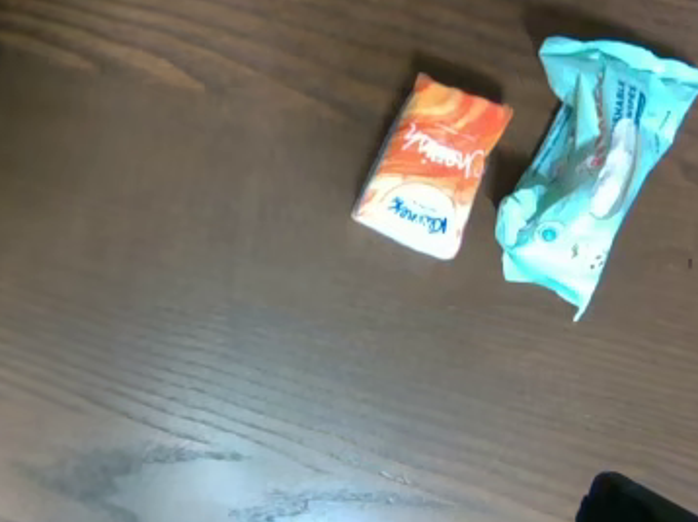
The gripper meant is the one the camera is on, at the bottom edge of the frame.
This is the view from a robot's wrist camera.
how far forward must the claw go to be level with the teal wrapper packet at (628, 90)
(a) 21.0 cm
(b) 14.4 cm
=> (a)
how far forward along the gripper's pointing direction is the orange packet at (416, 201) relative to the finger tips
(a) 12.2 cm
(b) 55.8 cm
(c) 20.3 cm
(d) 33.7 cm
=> (c)
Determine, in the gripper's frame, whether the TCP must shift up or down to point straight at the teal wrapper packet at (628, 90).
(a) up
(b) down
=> (a)
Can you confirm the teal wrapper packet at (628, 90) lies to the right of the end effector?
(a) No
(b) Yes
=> (b)
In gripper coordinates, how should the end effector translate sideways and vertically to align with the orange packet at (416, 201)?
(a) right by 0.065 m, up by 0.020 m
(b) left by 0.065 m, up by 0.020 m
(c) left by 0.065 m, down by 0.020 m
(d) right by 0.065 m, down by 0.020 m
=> (d)
